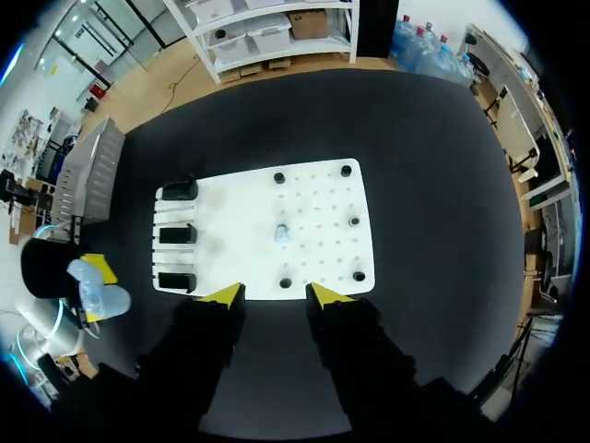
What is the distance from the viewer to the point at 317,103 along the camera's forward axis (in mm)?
257

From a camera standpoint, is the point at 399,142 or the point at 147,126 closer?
the point at 399,142

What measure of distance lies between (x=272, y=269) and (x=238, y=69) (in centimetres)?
168.7

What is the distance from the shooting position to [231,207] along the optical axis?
0.236 m

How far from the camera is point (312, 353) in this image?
0.626 ft

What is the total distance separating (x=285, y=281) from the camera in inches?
7.85

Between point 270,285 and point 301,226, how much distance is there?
76 mm

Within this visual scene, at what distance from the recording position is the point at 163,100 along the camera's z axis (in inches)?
56.73

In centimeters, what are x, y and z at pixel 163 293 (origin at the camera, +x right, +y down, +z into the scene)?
(-17.8, 11.5, 23.4)

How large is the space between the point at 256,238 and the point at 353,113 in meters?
0.223

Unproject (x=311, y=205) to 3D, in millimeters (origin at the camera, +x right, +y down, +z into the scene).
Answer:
(32, -12, 222)

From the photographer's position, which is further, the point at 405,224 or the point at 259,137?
the point at 259,137

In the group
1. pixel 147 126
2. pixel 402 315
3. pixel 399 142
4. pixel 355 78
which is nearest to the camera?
pixel 402 315

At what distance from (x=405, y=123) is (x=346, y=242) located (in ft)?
0.677

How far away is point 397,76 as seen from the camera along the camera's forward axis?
0.250 metres

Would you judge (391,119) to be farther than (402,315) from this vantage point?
Yes

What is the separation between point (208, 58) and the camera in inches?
41.85

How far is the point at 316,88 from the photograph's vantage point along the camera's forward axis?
265 millimetres

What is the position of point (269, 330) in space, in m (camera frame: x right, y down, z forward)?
(-0.016, 0.138, 0.204)

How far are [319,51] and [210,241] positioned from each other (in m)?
1.580

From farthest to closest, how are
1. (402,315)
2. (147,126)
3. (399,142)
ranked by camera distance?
(147,126), (399,142), (402,315)

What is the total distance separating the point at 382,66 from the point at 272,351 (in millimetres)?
1865

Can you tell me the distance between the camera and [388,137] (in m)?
0.229
